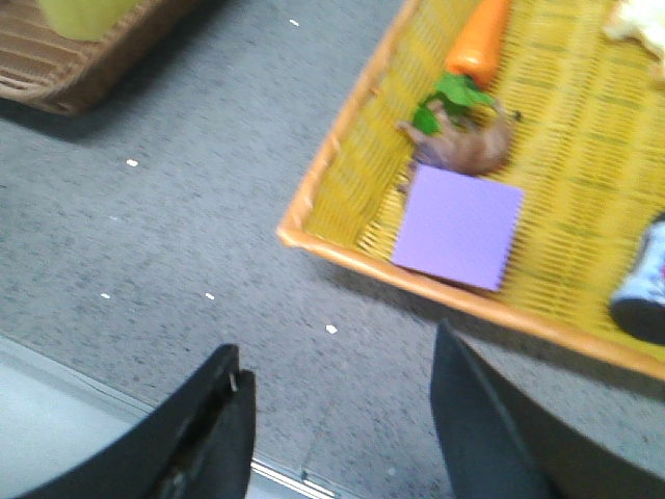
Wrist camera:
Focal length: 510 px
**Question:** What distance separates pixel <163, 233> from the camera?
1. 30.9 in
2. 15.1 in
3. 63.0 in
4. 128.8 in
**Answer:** 2.

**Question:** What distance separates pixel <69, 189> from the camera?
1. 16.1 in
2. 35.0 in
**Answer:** 1.

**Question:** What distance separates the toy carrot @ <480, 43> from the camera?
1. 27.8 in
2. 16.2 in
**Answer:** 2.

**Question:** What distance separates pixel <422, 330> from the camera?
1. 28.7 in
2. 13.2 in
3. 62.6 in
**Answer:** 2.

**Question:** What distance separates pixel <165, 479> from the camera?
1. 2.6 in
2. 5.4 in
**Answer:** 1.

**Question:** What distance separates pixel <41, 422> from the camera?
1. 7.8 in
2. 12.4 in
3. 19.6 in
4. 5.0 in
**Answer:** 2.

